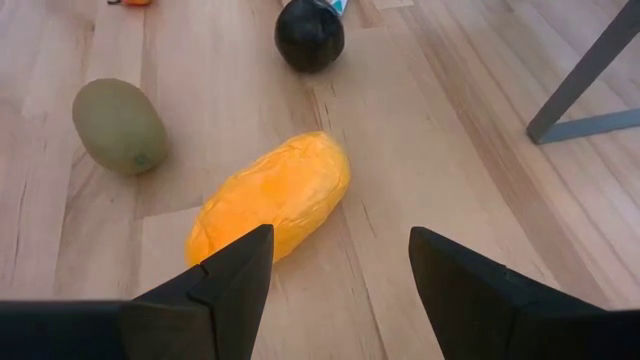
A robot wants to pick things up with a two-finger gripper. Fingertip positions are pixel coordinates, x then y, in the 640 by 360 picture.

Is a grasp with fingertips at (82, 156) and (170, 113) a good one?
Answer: Yes

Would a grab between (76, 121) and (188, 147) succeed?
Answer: Yes

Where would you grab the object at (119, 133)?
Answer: [[78, 159], [178, 116]]

